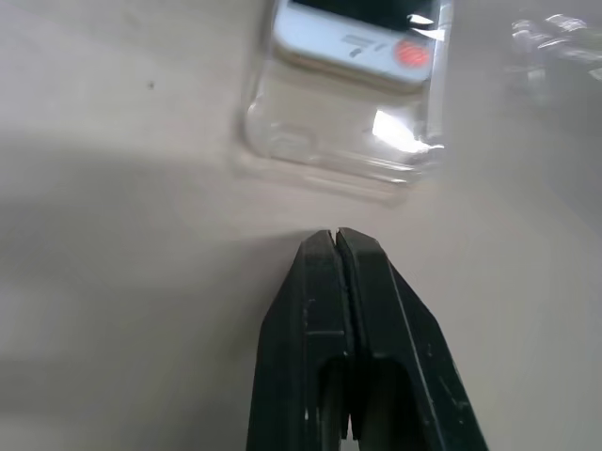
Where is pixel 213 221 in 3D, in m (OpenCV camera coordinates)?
(-0.024, -0.002, 0.101)

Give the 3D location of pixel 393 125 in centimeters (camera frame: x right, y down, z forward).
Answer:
(2.9, -3.2, 11.6)

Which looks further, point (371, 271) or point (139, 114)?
point (139, 114)

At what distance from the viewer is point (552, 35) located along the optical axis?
143 millimetres

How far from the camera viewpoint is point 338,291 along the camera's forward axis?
0.068m

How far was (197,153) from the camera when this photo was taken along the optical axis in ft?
0.345

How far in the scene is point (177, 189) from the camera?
0.102m

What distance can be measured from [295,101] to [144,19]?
0.055 meters

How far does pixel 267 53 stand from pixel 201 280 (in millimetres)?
74

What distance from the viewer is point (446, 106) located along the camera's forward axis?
120 millimetres

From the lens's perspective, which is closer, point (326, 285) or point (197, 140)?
point (326, 285)

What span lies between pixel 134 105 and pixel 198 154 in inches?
0.91

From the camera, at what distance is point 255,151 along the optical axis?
10.8cm

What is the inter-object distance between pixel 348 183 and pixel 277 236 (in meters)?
0.027

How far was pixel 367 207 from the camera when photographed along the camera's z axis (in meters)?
0.109

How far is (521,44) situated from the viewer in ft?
0.453
